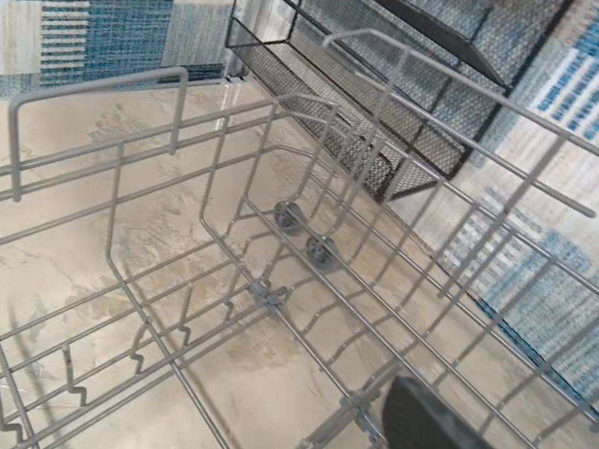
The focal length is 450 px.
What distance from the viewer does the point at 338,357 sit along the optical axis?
0.45 m

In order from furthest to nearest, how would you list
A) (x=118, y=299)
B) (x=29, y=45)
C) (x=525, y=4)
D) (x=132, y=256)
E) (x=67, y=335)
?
(x=29, y=45) → (x=525, y=4) → (x=132, y=256) → (x=118, y=299) → (x=67, y=335)

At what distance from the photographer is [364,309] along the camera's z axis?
517 millimetres

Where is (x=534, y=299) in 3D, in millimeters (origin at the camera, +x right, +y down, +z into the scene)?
(233, 67, 580)

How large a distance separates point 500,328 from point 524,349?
0.03 metres

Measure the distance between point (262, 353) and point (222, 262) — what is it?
3.74 inches

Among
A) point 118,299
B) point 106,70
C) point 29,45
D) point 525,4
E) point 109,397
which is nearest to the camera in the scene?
point 109,397

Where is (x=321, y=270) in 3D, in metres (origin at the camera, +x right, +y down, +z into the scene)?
(0.017, 0.044, 0.523)

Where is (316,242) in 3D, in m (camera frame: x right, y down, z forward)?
(0.013, 0.017, 0.544)

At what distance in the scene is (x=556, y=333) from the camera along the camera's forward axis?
0.57m

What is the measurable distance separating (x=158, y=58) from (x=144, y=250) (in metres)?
0.40

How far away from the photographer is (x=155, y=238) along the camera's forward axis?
0.47 m

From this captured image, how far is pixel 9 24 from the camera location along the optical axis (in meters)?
0.52

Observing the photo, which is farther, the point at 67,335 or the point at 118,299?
the point at 118,299

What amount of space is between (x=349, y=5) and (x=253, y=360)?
0.45m

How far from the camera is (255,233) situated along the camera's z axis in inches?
20.77

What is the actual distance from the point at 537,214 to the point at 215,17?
521mm

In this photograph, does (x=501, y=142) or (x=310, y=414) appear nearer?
(x=310, y=414)

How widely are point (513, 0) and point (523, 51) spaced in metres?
0.05

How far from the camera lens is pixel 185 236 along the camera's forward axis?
1.586ft

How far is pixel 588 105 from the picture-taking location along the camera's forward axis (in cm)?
50.5

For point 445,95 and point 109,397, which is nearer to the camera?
point 109,397

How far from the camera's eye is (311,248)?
1.765ft
